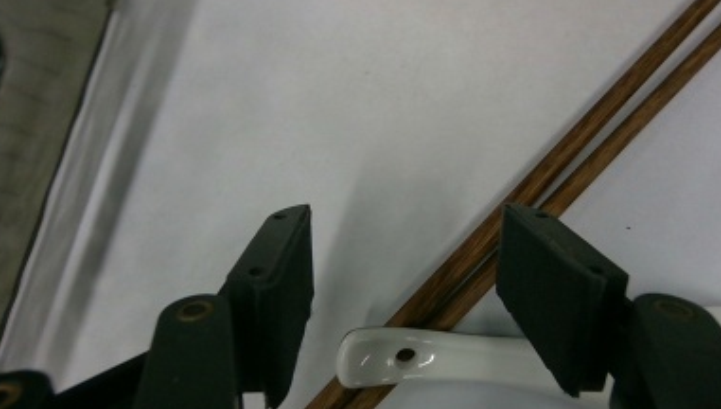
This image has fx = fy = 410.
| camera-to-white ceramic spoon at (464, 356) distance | 12.5 cm. |
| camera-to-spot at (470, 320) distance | 13.1 cm. |
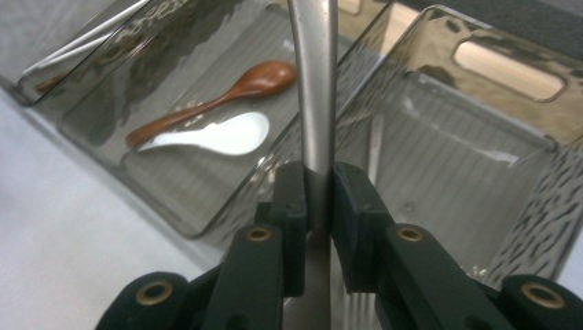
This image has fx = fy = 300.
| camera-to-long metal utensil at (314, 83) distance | 8.4 cm. |
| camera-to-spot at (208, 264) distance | 25.4 cm. |
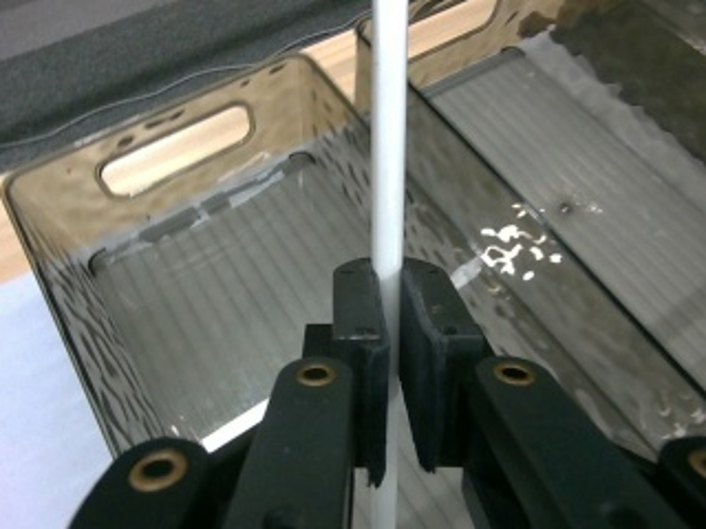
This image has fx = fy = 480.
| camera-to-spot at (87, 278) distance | 25.2 cm. |
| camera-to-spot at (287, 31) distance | 132.6 cm. |
